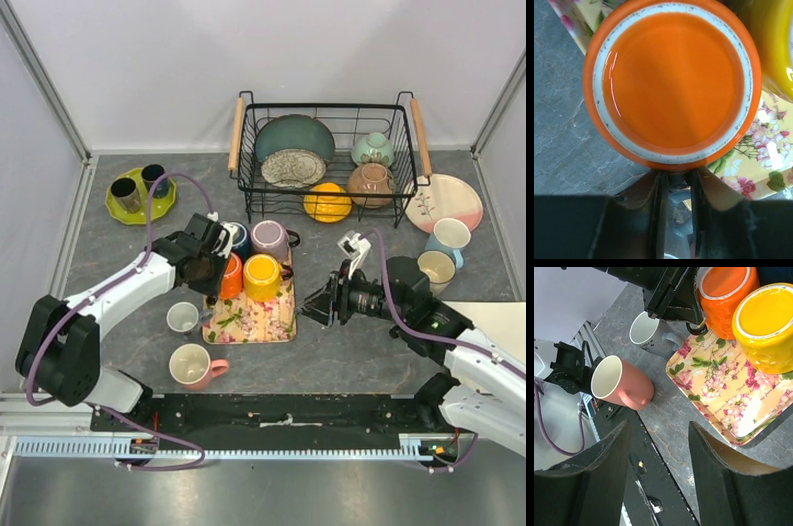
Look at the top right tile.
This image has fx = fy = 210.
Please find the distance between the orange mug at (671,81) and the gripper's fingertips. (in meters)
Around 0.067 m to the orange mug at (671,81).
